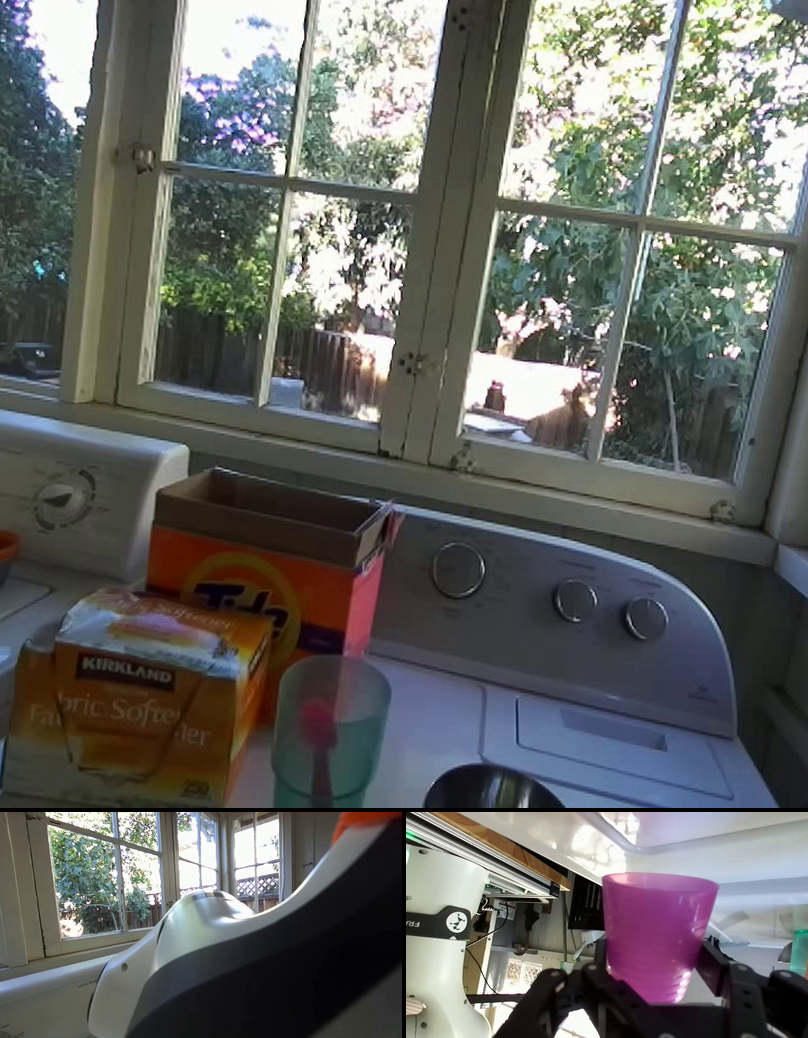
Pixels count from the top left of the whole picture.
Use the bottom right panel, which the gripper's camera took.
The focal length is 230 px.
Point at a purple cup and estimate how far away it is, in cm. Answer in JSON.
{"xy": [660, 912], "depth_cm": 12.6}
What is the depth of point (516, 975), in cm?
213.7
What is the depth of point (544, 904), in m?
1.993
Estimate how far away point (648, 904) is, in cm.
12.5
